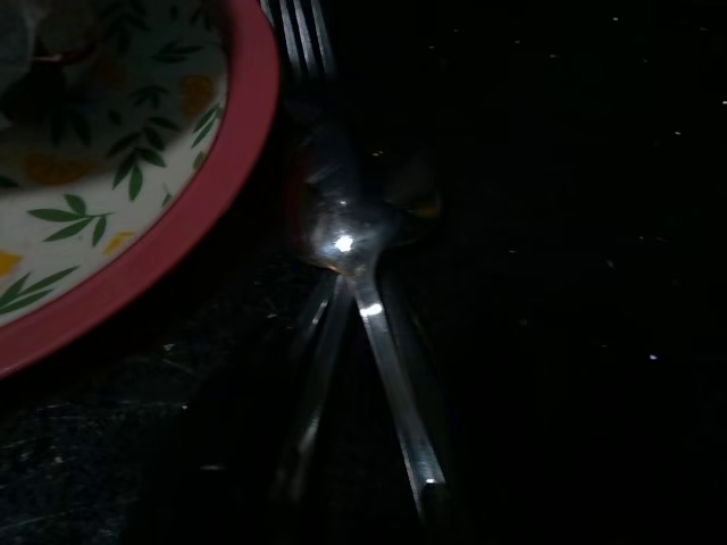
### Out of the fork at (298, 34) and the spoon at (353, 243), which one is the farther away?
fork

